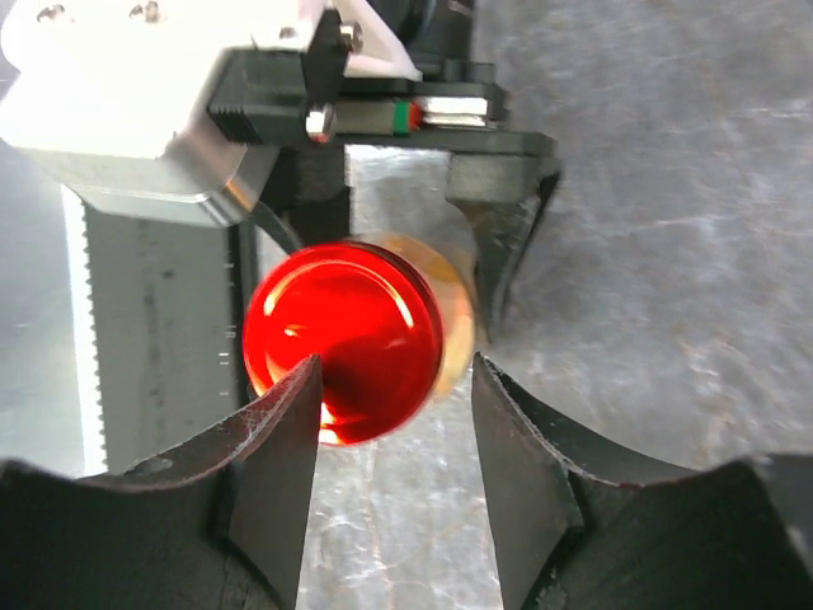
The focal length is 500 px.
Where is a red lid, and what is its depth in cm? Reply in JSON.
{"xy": [348, 304], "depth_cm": 15.1}
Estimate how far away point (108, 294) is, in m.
0.34
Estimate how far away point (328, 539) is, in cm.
31.3
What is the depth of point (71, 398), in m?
0.36
